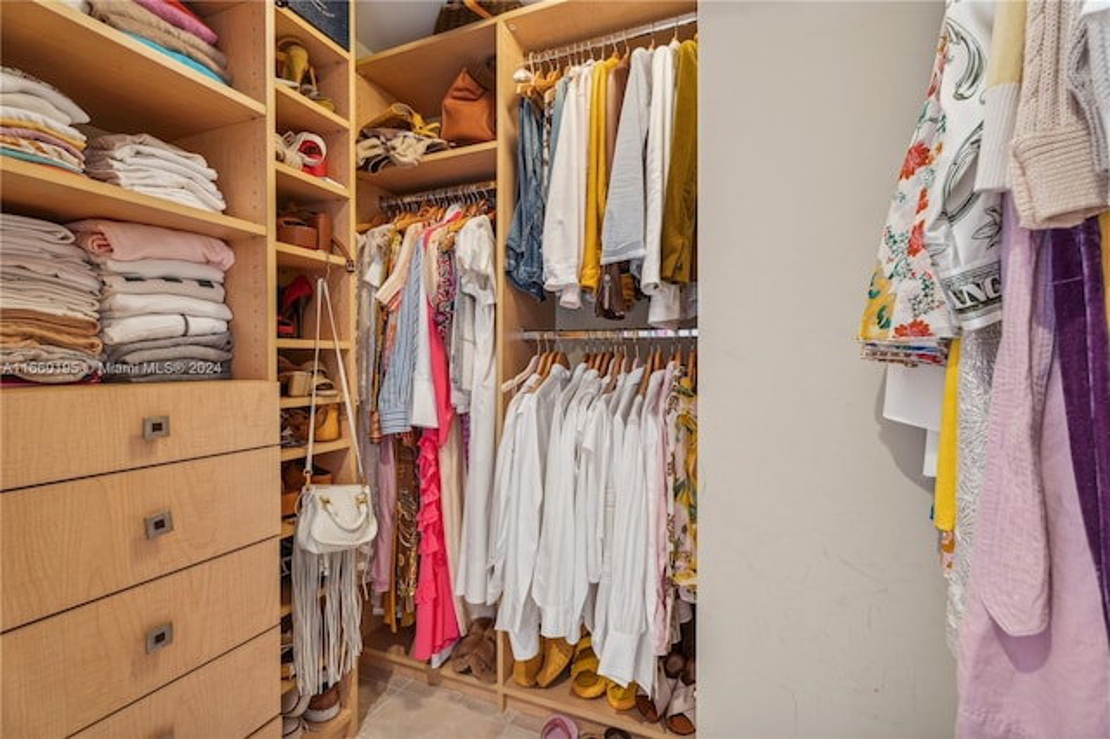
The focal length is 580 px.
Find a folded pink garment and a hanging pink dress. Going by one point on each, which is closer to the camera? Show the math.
Folded pink garment: at (150, 243), depth ≈ 125.9 cm
Hanging pink dress: at (434, 528), depth ≈ 178.2 cm
Depths: 125.9 < 178.2
Answer: folded pink garment
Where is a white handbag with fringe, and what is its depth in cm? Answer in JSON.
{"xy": [330, 552], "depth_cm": 153.3}
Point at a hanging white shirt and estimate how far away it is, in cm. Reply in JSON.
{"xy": [479, 405], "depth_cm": 172.3}
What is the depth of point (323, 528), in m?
1.477
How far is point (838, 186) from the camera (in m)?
0.859
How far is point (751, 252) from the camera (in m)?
0.907
